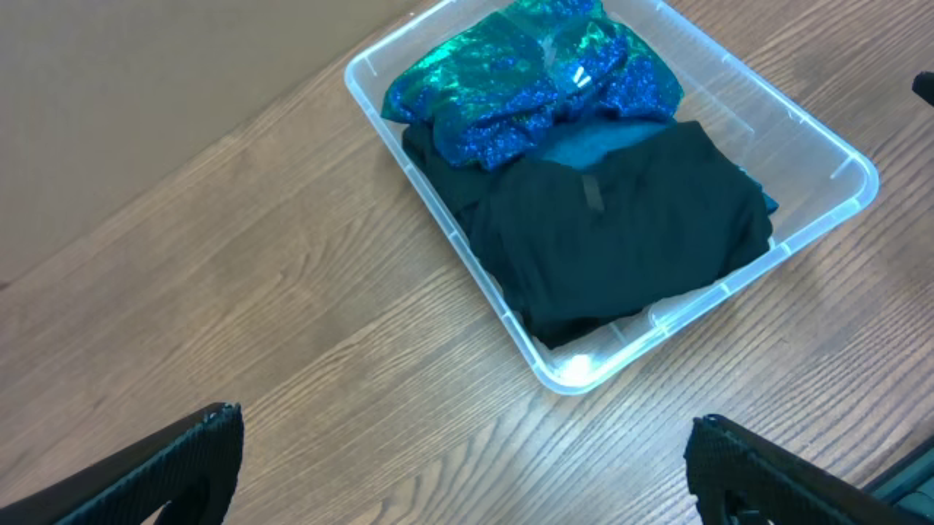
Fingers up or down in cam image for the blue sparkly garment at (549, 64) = up
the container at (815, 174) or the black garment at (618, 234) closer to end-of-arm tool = black garment
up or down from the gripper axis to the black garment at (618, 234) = down
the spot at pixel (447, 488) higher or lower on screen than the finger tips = lower
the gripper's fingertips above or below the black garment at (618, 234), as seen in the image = below
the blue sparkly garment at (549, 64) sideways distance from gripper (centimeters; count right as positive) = 6.8
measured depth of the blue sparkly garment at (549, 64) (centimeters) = 40.3
